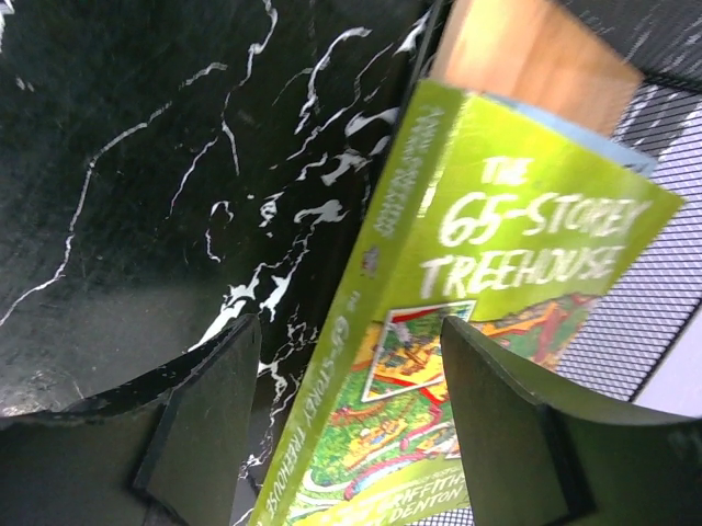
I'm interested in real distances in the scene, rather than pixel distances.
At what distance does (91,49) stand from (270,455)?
20.2 centimetres

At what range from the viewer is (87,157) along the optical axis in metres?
0.111

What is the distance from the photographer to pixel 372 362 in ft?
0.462

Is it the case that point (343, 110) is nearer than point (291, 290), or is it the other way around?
point (343, 110)

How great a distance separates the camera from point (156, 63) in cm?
11.0

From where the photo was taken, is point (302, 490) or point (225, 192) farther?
point (302, 490)

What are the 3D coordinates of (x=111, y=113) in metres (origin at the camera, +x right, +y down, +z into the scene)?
(-0.063, -0.040, 0.109)

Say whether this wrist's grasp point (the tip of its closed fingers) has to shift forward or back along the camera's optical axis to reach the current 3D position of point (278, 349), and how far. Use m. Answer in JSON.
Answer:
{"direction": "forward", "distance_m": 0.042}

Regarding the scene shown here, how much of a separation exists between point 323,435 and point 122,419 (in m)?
0.096

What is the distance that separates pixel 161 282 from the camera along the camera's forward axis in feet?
0.466

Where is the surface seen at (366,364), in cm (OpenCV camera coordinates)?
(0.4, 3.1, 14.0)

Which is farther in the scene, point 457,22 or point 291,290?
point 291,290

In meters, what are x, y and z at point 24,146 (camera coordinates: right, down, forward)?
(-0.080, -0.029, 0.103)

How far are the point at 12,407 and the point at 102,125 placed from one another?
0.094 metres

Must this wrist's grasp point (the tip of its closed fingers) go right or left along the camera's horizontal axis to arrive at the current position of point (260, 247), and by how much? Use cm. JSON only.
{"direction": "left", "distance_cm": 3.3}

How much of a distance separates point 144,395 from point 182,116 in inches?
3.08

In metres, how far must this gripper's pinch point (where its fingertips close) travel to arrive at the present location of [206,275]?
0.053

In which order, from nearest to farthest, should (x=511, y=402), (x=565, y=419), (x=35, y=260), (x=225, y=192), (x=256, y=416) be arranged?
(x=565, y=419) → (x=511, y=402) → (x=35, y=260) → (x=225, y=192) → (x=256, y=416)

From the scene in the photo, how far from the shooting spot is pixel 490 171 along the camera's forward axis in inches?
4.80

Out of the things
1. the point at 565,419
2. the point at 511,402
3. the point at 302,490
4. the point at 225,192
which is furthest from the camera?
the point at 302,490

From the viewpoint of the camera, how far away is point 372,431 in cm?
16.2

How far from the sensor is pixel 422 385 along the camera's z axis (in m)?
0.163

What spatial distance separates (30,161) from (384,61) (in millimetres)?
111

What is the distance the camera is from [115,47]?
0.103 meters

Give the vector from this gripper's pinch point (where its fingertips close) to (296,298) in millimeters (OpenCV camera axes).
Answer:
(-23, -6, 34)

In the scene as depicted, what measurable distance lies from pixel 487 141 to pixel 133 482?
4.28 inches

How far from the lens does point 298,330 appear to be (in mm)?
194
